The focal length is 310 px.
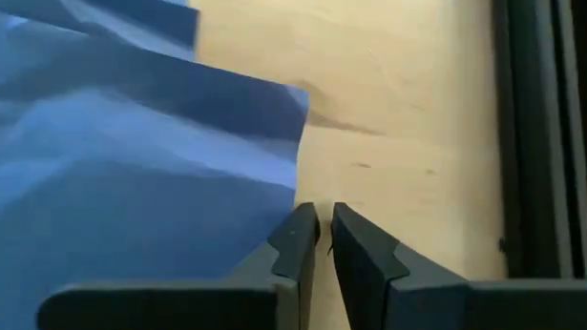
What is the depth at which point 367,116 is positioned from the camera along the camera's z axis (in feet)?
0.402

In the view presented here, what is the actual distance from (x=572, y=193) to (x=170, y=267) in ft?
0.498

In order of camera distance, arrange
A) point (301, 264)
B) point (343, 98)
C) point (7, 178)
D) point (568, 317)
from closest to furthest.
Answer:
1. point (568, 317)
2. point (301, 264)
3. point (7, 178)
4. point (343, 98)

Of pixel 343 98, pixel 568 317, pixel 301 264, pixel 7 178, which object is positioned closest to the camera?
pixel 568 317

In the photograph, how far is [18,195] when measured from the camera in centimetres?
8.6

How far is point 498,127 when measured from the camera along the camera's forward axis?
13.9 centimetres

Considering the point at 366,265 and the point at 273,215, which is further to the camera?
the point at 273,215

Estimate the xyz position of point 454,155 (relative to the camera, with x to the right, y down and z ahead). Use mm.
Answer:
(69, -4, 131)

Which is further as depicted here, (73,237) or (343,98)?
(343,98)

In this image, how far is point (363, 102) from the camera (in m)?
0.122

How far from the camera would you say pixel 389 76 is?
12.7cm

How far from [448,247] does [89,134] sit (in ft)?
0.443

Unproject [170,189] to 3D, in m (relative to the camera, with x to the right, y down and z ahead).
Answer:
(-0.038, 0.008, 0.097)

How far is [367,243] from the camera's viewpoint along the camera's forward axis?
7.3 cm

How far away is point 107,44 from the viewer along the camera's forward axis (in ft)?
0.317

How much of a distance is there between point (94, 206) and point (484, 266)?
0.147 meters

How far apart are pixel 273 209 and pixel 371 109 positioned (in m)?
0.056

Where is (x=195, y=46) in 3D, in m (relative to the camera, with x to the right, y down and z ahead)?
(-0.034, -0.041, 0.107)

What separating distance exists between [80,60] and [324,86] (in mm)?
82

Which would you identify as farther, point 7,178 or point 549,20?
point 549,20

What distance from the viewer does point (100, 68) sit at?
3.77 inches

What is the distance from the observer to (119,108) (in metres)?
0.097

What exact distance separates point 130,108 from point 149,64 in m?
0.015
